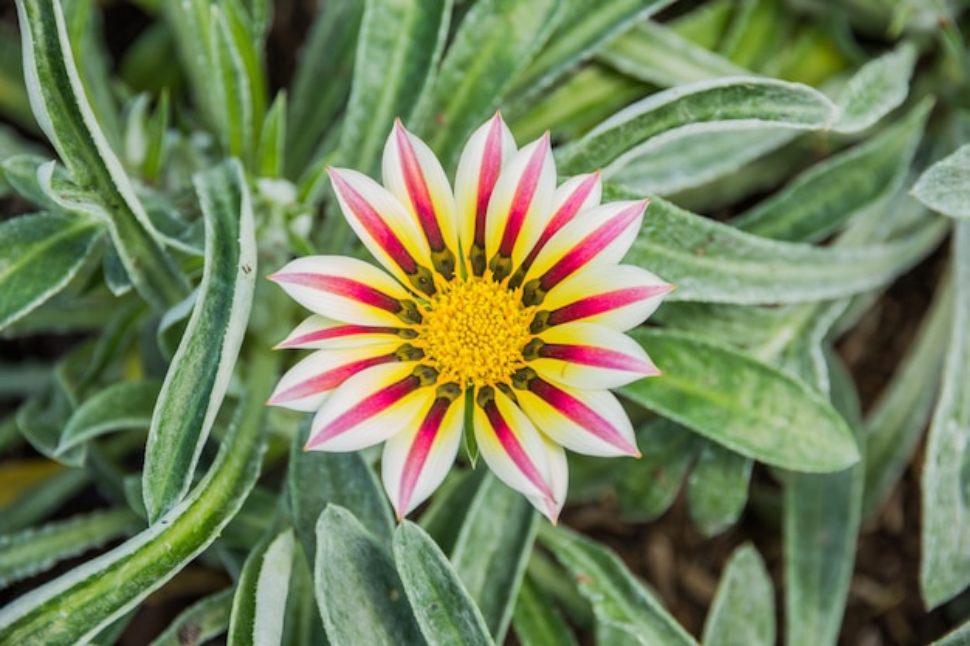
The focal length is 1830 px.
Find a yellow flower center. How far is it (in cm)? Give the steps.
Pixel: (474, 332)
Edge pixels: (425, 357), (530, 307)
Size in the image = sqrt((530 - 425)^2 + (357 - 307)^2) = 116 px
True size ≈ 2.3 cm
Distance from the camera = focal length * true size / size in the image = 1830 * 2.3 / 116 = 36.3 cm
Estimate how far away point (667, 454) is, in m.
0.447
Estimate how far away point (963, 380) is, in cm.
44.1
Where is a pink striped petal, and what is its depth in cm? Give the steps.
Pixel: (479, 186)
Edge pixels: (470, 271), (496, 113)
Size in the image = sqrt((496 - 470)^2 + (271 - 113)^2) = 160 px
True size ≈ 3.1 cm
Distance from the camera = focal length * true size / size in the image = 1830 * 3.1 / 160 = 35.5 cm
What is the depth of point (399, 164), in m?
0.352
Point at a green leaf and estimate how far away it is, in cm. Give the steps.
Pixel: (205, 341)
Edge pixels: (152, 521), (239, 168)
Size in the image = sqrt((239 - 152)^2 + (521 - 168)^2) = 364 px
True size ≈ 7.2 cm
Distance from the camera = focal length * true size / size in the image = 1830 * 7.2 / 364 = 36.2 cm
